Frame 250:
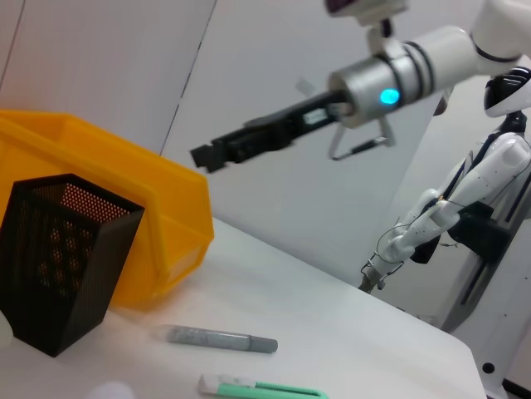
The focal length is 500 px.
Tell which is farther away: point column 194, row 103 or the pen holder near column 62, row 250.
Point column 194, row 103.
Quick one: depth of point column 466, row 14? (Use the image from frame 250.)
76.5 cm.
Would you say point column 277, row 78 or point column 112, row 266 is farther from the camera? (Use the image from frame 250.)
Point column 277, row 78.
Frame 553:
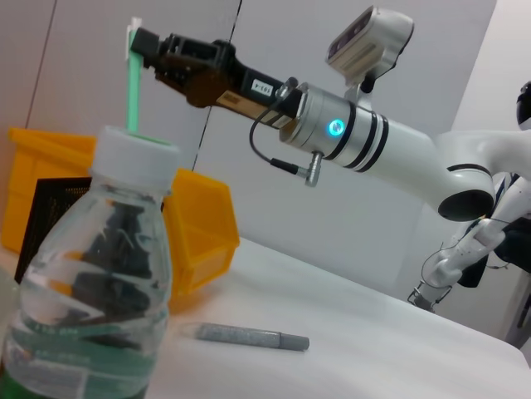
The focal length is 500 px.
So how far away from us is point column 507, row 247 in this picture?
189.8 cm.
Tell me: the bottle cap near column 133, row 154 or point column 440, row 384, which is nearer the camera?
The bottle cap near column 133, row 154.
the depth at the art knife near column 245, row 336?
46.9 cm.
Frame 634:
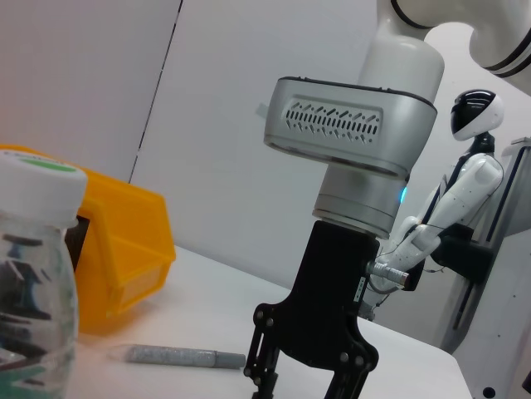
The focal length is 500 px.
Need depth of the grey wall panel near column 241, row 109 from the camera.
85.8 cm.
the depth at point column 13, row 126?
59.4 cm.
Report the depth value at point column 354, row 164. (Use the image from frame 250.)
83.5 cm.
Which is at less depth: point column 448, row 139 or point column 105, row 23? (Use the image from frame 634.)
Point column 105, row 23.
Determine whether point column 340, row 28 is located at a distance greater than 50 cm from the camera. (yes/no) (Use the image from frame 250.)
Yes.
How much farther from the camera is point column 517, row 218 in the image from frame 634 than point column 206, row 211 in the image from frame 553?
128.9 cm.
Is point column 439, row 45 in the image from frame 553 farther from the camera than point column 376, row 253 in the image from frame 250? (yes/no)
No.
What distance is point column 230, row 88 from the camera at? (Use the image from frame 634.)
86.0 cm.
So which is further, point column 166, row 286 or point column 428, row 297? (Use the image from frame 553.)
Point column 428, row 297.
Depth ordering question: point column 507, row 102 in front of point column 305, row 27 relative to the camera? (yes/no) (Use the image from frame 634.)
No.
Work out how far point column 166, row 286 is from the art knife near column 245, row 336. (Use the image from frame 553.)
27.8 cm.
